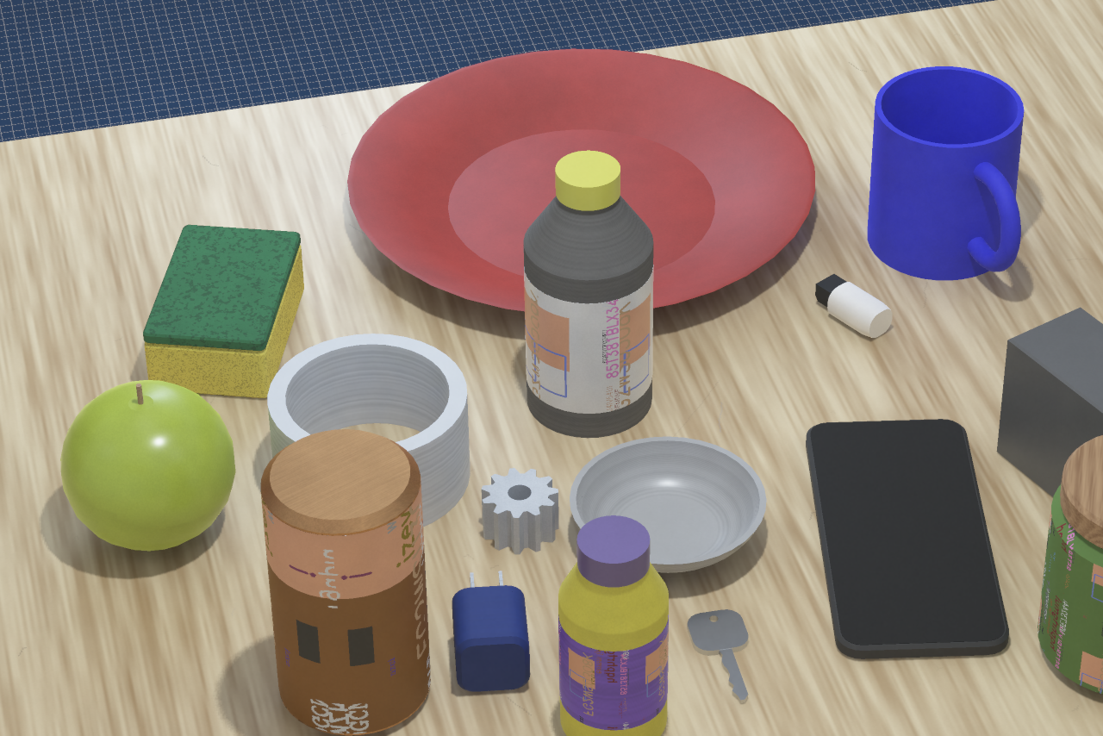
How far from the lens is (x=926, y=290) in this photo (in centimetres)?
158.6

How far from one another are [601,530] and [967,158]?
0.360 meters

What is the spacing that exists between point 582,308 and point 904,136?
0.209 m

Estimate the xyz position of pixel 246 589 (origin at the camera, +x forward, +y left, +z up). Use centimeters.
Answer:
(141.5, 13.8, -10.0)

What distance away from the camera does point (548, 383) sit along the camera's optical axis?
1.486 metres

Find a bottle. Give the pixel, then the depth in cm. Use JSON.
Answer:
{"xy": [588, 304], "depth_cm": 144.8}

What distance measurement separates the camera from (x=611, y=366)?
1.473 meters

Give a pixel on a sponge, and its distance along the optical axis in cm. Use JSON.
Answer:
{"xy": [225, 310], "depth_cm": 152.1}

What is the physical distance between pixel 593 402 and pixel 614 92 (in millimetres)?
282

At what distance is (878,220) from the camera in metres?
1.596

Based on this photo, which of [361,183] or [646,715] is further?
[361,183]

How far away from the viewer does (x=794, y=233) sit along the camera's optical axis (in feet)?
5.211

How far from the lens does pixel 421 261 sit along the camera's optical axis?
1.582 meters

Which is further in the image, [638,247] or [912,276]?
[912,276]

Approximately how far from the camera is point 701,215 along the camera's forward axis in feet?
5.362

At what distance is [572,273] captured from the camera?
1.440 meters

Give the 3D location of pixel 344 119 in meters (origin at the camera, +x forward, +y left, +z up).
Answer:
(1.717, 0.114, 0.136)

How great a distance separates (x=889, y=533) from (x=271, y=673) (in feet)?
0.947
